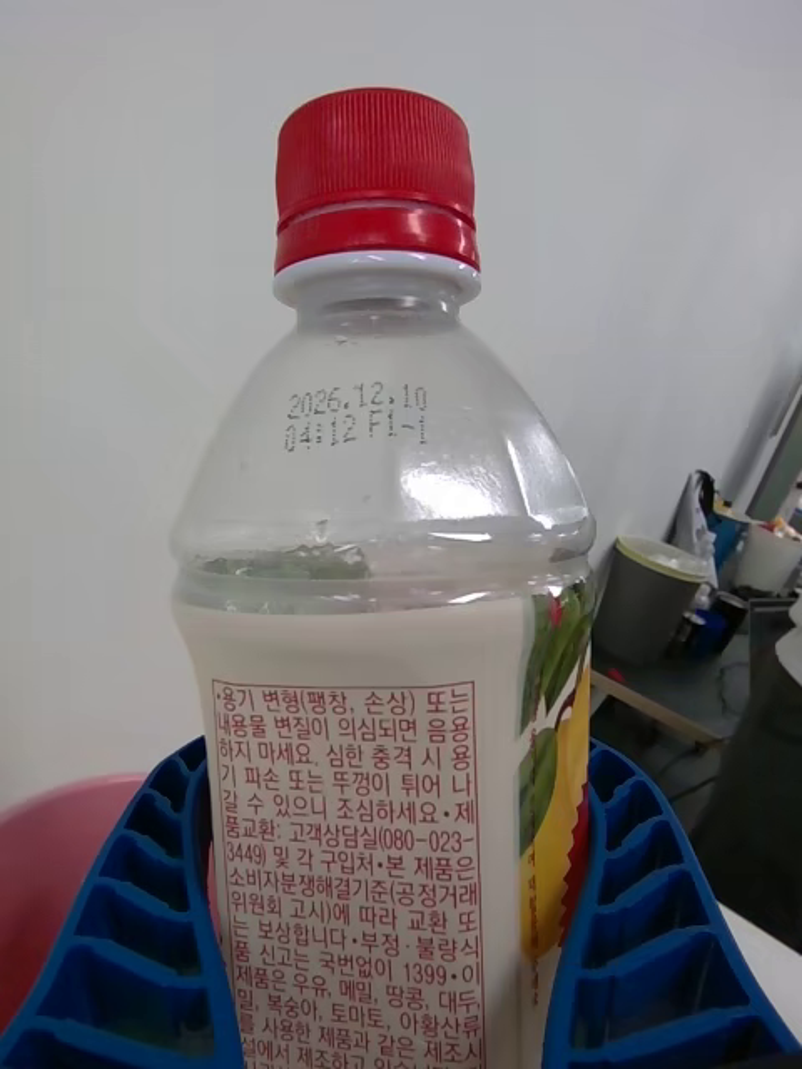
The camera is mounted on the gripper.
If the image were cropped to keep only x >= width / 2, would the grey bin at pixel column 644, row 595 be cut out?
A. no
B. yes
A
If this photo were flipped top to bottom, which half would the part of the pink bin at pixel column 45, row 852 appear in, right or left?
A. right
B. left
B
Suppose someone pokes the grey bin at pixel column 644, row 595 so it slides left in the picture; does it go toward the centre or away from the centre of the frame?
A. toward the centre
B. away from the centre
A
